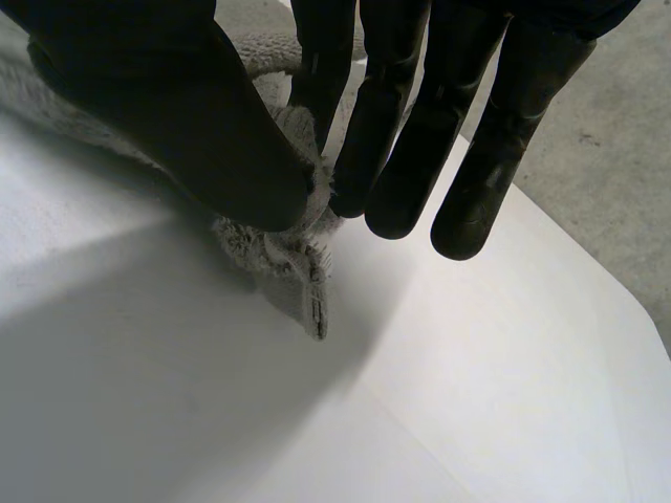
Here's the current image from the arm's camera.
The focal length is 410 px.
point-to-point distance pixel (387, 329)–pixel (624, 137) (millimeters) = 537
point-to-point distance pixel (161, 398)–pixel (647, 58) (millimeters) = 650
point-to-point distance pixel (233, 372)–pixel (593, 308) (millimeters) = 413
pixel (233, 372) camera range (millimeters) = 131
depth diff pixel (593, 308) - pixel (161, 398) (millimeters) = 304
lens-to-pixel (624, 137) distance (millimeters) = 542
